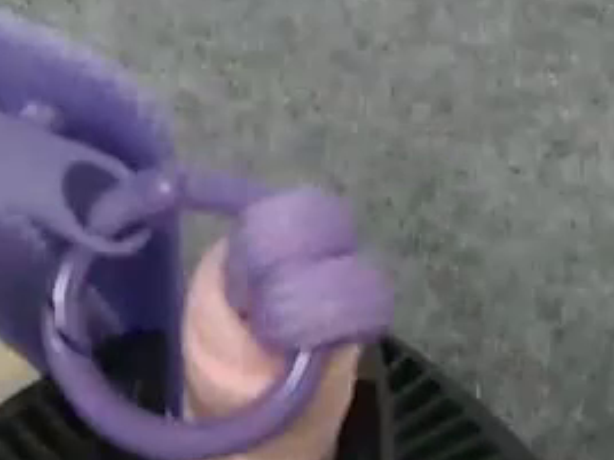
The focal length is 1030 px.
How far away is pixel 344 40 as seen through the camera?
359 mm

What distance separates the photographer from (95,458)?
11.0cm

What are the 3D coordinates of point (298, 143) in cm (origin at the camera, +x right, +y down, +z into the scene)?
(-0.3, -2.8, 33.4)

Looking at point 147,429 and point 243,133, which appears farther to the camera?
point 243,133

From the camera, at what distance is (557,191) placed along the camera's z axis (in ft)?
1.073

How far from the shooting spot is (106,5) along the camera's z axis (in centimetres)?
36.5

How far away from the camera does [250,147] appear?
1.089ft

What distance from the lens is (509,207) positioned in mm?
323

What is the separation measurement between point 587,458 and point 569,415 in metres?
0.012

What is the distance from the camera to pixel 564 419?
28.6 centimetres

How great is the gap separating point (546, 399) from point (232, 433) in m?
0.199

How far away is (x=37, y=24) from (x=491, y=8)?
16.2cm

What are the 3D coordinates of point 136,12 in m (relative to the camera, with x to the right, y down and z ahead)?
(-0.061, -0.078, 0.363)

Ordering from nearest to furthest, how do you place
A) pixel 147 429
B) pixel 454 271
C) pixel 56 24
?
pixel 147 429
pixel 454 271
pixel 56 24

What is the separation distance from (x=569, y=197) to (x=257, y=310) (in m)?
0.240

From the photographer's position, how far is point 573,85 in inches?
13.80

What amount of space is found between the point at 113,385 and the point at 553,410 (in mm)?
197

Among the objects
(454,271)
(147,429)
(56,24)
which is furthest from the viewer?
(56,24)

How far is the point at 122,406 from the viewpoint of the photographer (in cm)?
10.8

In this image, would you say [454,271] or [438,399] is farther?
[454,271]

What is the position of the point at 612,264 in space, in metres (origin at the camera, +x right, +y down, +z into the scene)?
(0.090, 0.010, 0.313)

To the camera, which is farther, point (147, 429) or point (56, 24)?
point (56, 24)

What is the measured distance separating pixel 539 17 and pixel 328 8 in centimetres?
7.4
